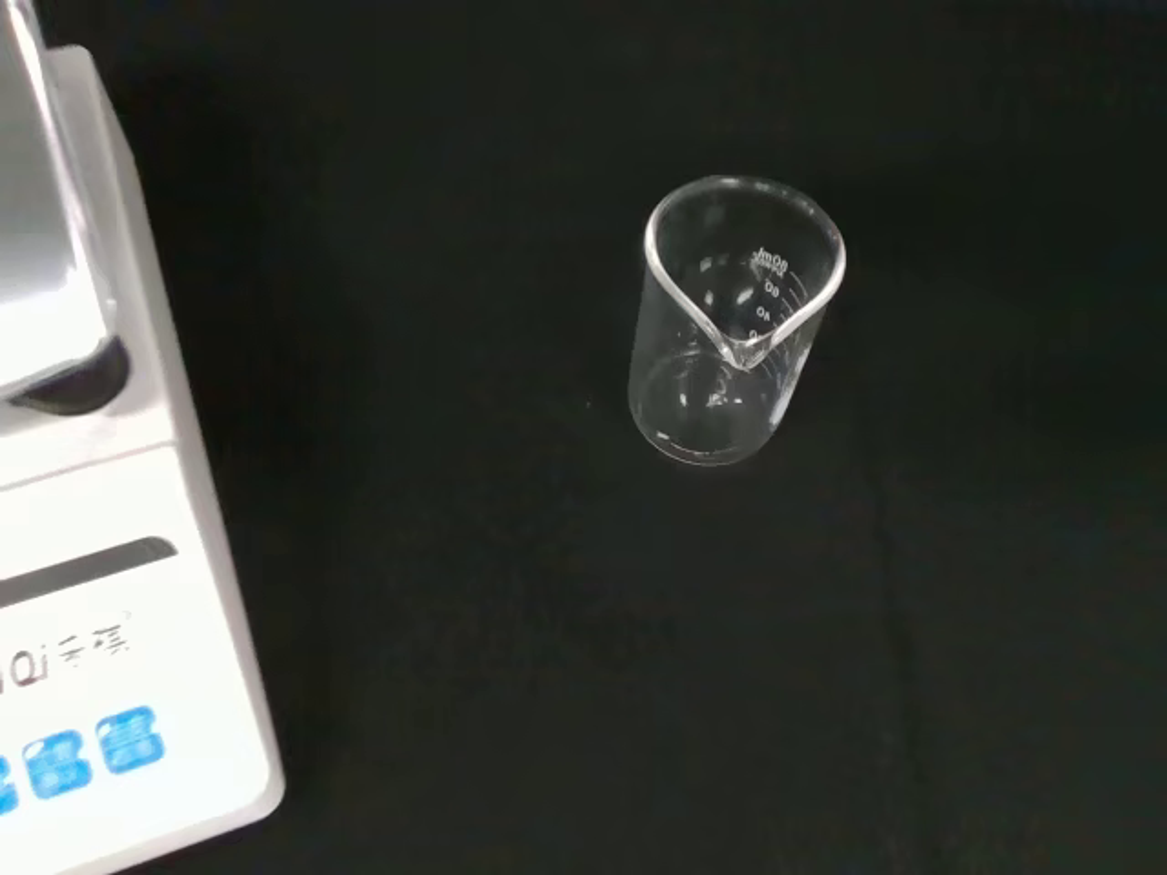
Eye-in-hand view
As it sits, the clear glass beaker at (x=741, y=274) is 77 millimetres tall.
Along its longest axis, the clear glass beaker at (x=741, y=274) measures 86 millimetres.
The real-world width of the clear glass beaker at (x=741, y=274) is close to 48 millimetres.
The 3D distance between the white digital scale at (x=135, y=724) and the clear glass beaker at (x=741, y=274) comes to 202 millimetres.
